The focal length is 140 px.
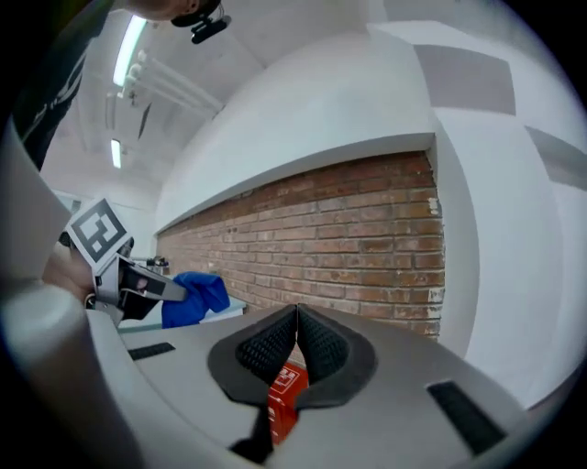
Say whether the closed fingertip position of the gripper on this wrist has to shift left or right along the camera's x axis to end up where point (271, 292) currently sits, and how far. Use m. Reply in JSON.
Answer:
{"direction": "left", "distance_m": 0.121}

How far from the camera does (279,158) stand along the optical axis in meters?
0.58

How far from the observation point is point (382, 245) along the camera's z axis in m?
0.45

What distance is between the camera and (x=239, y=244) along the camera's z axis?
0.85 m

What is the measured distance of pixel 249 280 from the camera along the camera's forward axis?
76.5 centimetres

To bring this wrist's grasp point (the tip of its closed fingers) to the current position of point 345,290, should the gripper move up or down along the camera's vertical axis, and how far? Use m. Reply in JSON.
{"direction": "down", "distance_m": 0.167}

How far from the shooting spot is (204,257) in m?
1.10

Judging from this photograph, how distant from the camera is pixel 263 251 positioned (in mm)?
735

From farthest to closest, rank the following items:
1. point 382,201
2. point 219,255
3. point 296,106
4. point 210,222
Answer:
point 210,222 > point 219,255 > point 296,106 > point 382,201

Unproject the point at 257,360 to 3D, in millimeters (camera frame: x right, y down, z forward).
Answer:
(-22, 71, 60)

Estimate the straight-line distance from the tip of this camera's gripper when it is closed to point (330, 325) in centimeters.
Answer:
4.4

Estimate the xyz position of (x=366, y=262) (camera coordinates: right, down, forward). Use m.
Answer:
(0.259, 0.105, 0.474)

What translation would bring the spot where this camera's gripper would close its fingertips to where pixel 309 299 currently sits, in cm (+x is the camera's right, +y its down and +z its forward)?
(6.5, 22.8, 45.8)

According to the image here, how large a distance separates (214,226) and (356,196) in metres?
1.08

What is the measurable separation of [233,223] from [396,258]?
0.95 m

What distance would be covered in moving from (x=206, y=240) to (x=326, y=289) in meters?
1.10

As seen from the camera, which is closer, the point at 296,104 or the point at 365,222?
the point at 365,222

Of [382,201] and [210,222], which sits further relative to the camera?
[210,222]

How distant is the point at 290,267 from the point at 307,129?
0.63m

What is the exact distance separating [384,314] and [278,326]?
519mm

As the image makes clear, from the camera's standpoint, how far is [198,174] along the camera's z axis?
1.14 m

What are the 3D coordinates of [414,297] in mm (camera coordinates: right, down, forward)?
(406, 218, 367)

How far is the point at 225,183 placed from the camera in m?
0.81

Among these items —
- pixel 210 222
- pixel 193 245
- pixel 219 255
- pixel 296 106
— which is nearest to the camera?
pixel 296 106

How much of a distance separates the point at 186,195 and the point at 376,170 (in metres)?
1.71

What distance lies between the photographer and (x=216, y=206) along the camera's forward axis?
109.2 cm
